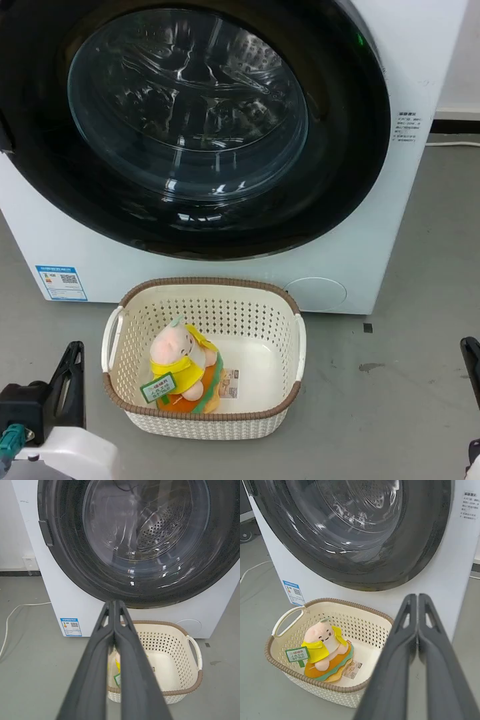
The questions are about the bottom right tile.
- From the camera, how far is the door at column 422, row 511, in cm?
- That's 35.4 cm.
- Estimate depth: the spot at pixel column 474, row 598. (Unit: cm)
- Looks like 83.5 cm.
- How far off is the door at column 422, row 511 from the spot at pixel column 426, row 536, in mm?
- Just about 45 mm.
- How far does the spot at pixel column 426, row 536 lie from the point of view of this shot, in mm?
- Approximately 374 mm.
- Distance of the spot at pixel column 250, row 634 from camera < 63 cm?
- No
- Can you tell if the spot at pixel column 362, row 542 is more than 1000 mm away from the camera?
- No
